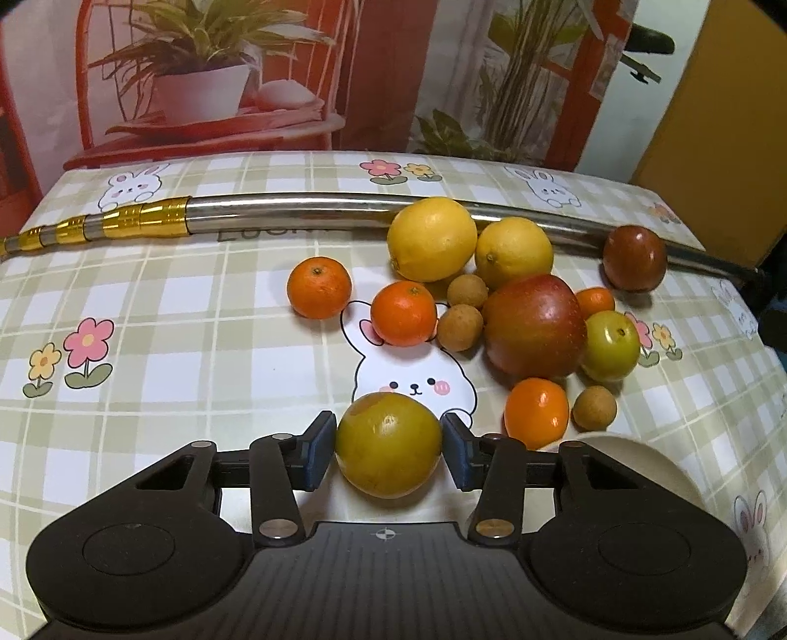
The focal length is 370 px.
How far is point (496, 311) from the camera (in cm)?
19.7
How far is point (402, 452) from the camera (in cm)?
13.4
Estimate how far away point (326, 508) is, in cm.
15.7
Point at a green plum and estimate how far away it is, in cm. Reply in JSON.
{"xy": [389, 446], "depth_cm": 13.4}
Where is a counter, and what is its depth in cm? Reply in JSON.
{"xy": [172, 320], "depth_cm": 20.3}
